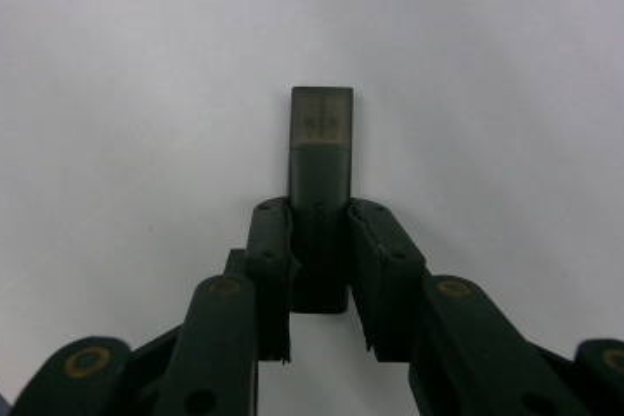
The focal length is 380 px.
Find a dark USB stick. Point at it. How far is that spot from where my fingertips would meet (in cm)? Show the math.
Where the fingertips would meet: at (316, 229), depth: about 11.2 cm
Dark USB stick: at (319, 184), depth: about 8.5 cm
Forward = object depth - fingertip depth = 8.5 - 11.2 = -2.7 cm
Right of the fingertips: about -0.1 cm
Down from the fingertips: about -1.2 cm
Distance = sqrt(forward^2 + right^2 + down^2) = sqrt((-2.7)^2 + (-0.1)^2 + (-1.2)^2) = 3.0 cm
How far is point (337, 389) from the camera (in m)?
0.118
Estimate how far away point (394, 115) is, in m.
0.105
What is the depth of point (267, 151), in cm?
10.9
